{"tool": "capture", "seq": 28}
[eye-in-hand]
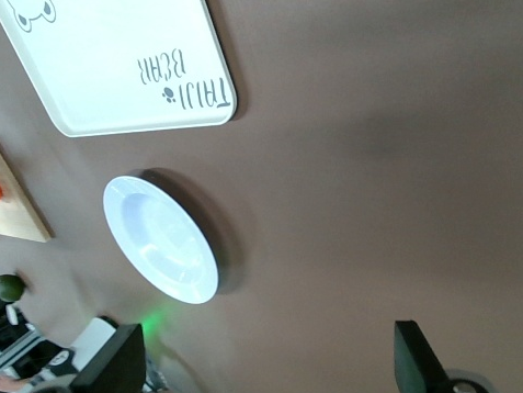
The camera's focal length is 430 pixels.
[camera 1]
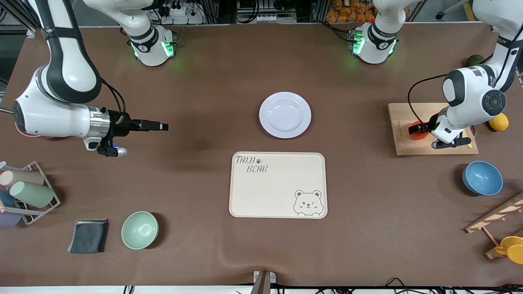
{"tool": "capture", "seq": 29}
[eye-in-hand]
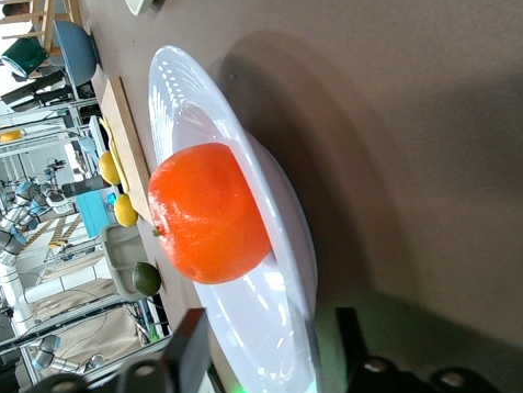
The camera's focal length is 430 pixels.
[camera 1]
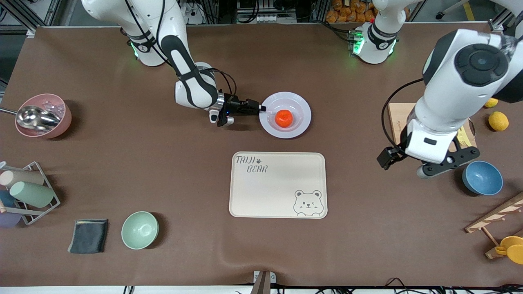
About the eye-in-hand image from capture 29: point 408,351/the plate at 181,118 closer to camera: point 408,351
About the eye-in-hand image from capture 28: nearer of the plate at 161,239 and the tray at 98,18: the tray
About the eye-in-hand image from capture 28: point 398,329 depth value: 141 millimetres
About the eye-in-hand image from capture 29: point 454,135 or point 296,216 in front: point 454,135
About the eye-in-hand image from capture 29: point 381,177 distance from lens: 142 millimetres
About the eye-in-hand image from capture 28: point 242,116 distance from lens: 452 millimetres
